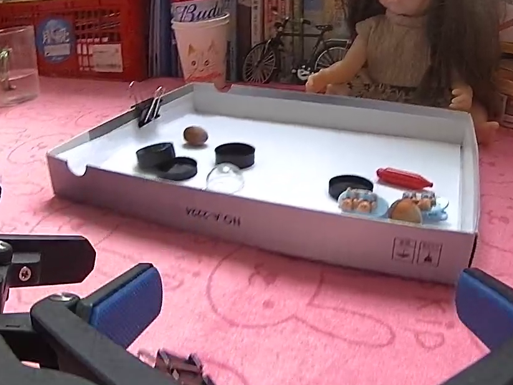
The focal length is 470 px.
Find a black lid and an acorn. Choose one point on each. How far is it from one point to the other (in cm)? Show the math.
Black lid: pixel (240, 155), depth ~ 39.1 cm
Acorn: pixel (195, 135), depth ~ 41.5 cm
Offset across the image ~ 5.0 cm
Depth offset = 41.5 - 39.1 = 2.4 cm
Distance = sqrt(offset across the image**2 + depth offset**2) = sqrt(5.0**2 + 2.4**2) = 5.5 cm
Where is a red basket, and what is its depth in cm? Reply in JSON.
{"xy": [95, 34], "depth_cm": 66.7}
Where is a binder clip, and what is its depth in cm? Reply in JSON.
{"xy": [147, 109], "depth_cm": 42.8}
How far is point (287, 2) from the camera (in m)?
0.631
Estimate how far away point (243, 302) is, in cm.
23.5
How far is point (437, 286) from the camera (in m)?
0.251
